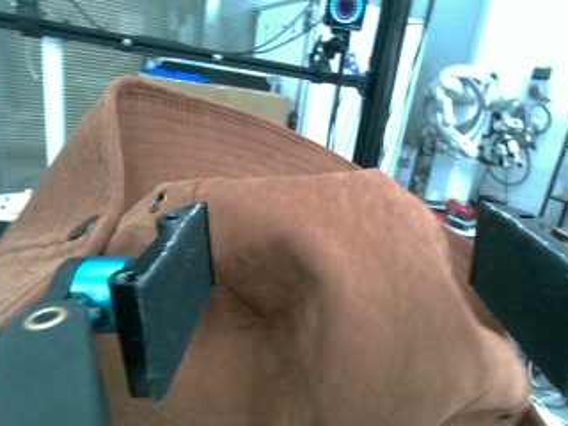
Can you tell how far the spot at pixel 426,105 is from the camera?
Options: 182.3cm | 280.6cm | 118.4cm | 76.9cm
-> 280.6cm
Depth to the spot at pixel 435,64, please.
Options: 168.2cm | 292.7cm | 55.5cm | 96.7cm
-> 292.7cm
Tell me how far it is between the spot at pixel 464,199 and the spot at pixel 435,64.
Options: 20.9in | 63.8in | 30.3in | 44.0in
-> 44.0in
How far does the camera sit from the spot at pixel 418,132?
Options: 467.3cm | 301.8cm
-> 301.8cm
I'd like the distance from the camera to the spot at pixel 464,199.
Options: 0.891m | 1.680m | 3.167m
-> 3.167m
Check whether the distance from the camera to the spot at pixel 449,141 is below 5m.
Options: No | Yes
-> Yes
